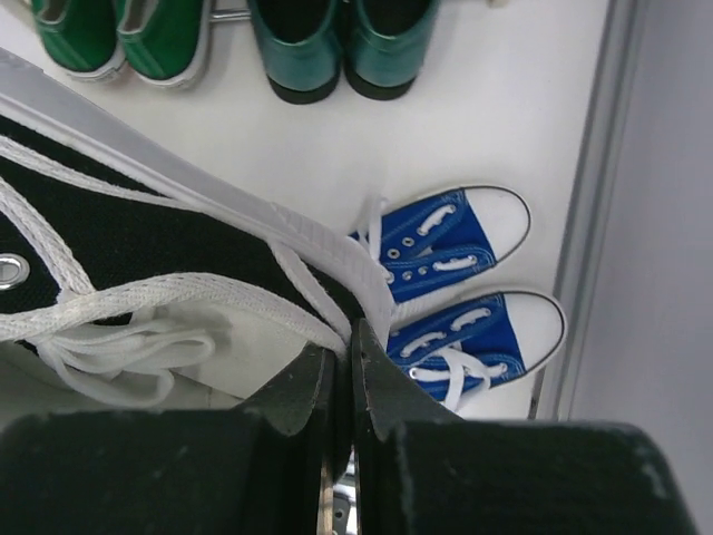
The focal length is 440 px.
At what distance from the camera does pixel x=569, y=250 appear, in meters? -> 0.431 m
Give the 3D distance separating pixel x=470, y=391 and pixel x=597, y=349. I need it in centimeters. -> 15.6 cm
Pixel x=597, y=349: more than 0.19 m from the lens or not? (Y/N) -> Y
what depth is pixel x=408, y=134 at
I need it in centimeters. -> 43.0 cm
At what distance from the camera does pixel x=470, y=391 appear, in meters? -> 0.367 m
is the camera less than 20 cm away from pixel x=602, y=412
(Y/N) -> N
